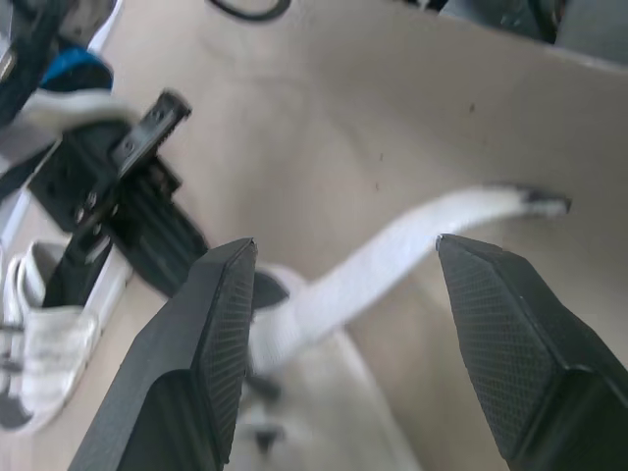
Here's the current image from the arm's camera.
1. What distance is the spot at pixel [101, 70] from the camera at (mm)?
Its depth is about 178 millimeters.
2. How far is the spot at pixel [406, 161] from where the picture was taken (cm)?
17.8 centimeters.
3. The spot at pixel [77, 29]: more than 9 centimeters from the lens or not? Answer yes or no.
Yes.
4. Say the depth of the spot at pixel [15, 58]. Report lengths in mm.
I'd say 129 millimeters.
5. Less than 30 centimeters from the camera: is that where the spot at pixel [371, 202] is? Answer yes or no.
Yes.
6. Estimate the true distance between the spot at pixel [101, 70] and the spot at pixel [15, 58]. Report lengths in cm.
Around 5.2 centimeters, point to point.
